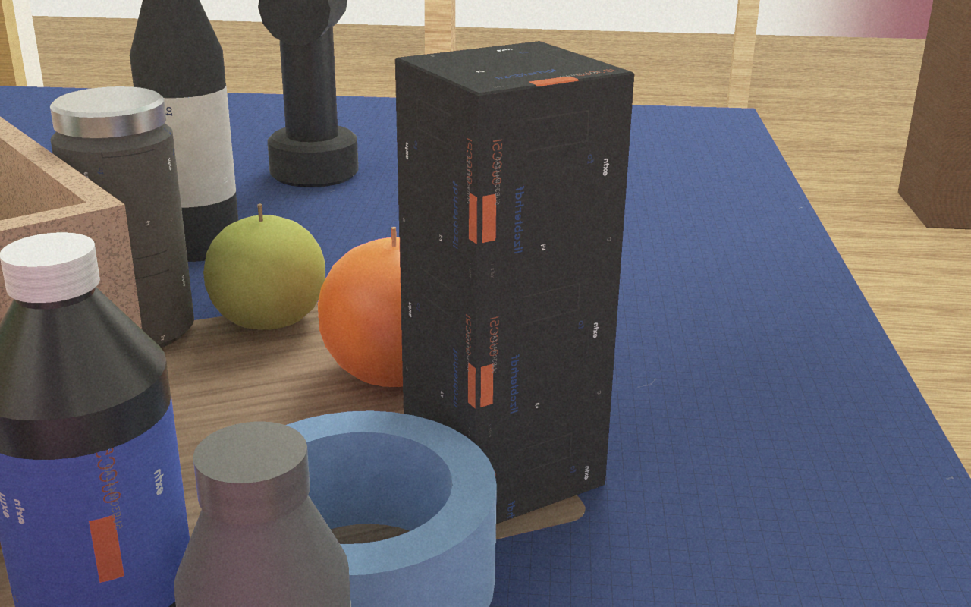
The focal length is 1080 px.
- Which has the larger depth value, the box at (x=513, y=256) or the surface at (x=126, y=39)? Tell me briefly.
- The surface at (x=126, y=39) sits farther back.
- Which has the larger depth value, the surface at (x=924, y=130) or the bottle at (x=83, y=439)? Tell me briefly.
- The surface at (x=924, y=130) sits farther back.
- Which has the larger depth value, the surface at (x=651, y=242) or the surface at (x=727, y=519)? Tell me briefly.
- The surface at (x=651, y=242) sits farther back.
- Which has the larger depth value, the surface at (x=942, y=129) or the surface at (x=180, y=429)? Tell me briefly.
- The surface at (x=942, y=129) sits farther back.
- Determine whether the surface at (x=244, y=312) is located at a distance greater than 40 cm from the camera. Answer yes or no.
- Yes
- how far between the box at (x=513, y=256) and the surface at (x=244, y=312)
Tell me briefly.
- They're about 24.6 cm apart.
